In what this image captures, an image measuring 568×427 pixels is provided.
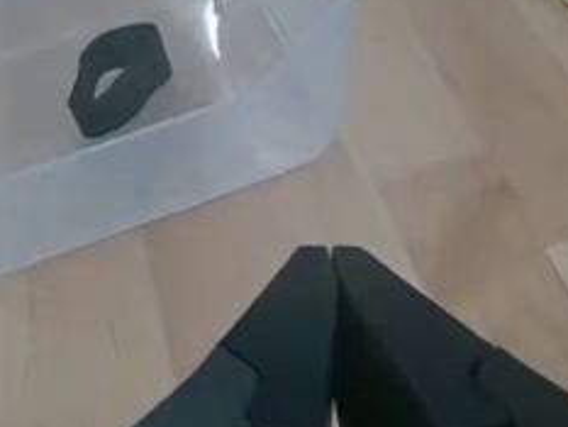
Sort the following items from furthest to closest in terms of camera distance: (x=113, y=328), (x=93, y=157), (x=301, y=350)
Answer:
1. (x=113, y=328)
2. (x=93, y=157)
3. (x=301, y=350)

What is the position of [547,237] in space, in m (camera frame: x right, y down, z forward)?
(0.095, 0.009, 0.294)

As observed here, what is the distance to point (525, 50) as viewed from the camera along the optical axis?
347 mm

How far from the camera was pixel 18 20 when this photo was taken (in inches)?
15.16

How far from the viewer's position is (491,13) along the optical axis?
361mm

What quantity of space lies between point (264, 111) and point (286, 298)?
197 mm

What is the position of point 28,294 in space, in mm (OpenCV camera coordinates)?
(-97, 30, 297)

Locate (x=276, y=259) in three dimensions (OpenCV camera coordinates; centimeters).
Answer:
(-0.3, 1.7, 29.7)

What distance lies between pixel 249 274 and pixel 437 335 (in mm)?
215

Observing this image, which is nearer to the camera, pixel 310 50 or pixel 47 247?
pixel 310 50

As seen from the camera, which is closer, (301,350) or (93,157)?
(301,350)

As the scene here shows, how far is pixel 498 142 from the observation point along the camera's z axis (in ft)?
1.047

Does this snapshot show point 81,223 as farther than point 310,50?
Yes

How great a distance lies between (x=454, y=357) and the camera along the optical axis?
2.99 inches

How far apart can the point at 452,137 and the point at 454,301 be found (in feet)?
0.242

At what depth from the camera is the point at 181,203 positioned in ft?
1.017

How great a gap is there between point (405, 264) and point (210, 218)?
0.252 ft

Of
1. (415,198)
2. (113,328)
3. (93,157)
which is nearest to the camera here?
(93,157)

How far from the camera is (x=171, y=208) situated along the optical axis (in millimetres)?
311

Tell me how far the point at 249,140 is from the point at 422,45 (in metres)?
0.107

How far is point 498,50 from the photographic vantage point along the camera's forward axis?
0.348 metres

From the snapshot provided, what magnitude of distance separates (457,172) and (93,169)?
140 millimetres

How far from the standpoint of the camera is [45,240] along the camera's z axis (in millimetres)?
295
